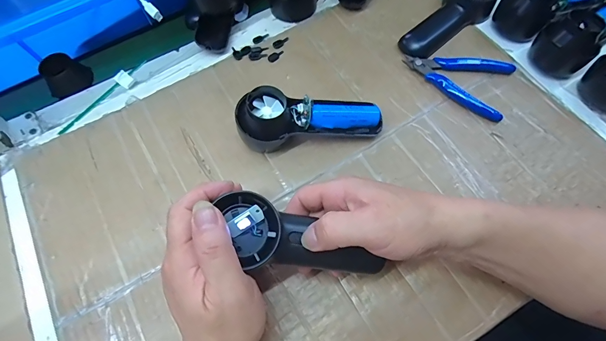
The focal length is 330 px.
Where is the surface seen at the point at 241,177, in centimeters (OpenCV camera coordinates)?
(-6.4, 0.7, 35.0)

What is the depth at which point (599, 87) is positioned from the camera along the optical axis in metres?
0.354

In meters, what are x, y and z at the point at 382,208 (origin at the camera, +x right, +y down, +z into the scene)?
(0.056, 0.027, 0.233)

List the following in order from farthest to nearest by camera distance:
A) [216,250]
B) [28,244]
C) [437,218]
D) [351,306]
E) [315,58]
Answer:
1. [315,58]
2. [28,244]
3. [351,306]
4. [437,218]
5. [216,250]

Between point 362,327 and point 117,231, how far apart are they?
24.9 cm

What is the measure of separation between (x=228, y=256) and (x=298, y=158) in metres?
0.164

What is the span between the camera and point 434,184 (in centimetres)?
33.9

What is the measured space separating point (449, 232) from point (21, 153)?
17.37 inches

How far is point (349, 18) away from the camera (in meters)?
0.433

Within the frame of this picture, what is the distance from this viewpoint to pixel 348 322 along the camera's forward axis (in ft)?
0.950

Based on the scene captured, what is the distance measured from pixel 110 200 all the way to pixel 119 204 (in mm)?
11

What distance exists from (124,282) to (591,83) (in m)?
0.523

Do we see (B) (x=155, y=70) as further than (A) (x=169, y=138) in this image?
Yes

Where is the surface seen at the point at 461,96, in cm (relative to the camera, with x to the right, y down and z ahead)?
(17.5, -8.3, 36.9)

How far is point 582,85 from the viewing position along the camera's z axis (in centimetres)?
37.7

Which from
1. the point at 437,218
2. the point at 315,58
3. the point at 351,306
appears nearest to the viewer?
the point at 437,218

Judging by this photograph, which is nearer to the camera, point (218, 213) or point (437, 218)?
point (218, 213)

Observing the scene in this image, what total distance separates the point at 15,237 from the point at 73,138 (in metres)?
0.113

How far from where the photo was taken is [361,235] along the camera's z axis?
0.226 meters

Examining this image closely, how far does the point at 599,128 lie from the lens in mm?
360

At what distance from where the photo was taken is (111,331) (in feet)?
0.953

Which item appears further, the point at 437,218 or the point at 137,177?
the point at 137,177

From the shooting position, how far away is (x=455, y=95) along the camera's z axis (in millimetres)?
372
